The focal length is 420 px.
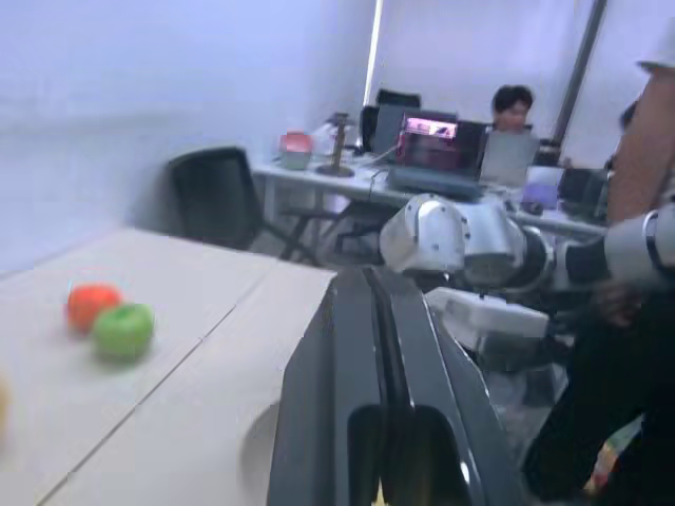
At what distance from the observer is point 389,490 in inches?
2.56

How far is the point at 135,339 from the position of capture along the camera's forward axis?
47.1 cm

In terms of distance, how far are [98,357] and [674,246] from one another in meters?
0.60

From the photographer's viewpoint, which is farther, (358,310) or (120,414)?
(120,414)

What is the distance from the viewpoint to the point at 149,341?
1.617 feet

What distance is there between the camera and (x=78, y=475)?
1.156 ft

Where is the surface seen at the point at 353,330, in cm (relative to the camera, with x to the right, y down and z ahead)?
(0.3, 1.3, 6.9)

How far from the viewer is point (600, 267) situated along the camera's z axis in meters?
0.39

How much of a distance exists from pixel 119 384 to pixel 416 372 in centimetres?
48.8

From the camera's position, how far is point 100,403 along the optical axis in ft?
1.41

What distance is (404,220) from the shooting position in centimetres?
33.3

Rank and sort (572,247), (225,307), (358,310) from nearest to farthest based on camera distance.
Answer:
(358,310) < (572,247) < (225,307)

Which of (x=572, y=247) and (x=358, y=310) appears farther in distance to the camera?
(x=572, y=247)

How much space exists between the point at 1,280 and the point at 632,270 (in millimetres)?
830

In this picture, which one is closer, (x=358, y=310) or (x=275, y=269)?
(x=358, y=310)

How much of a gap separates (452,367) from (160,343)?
534 millimetres

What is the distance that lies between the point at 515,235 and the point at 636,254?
109 mm

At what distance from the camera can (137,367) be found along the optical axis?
486mm

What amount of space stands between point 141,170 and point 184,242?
0.18 m

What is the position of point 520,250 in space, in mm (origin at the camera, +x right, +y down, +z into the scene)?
(162, -4, 367)

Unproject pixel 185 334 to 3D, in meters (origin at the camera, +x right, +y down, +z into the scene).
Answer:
(-0.203, 0.107, 0.552)

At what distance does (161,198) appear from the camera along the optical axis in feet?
3.08

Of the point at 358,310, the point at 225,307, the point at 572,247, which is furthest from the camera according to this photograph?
the point at 225,307
